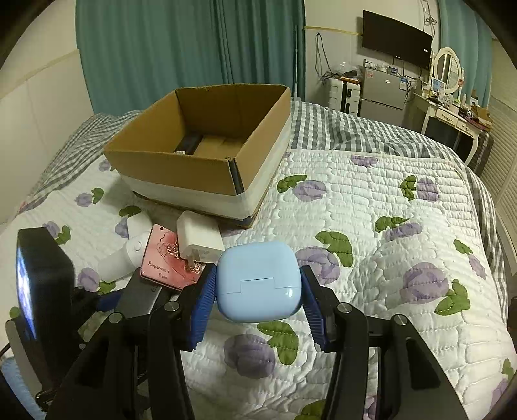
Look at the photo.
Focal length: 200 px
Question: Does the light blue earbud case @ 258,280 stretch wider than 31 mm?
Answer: Yes.

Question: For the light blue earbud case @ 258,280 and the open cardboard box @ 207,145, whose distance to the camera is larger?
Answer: open cardboard box

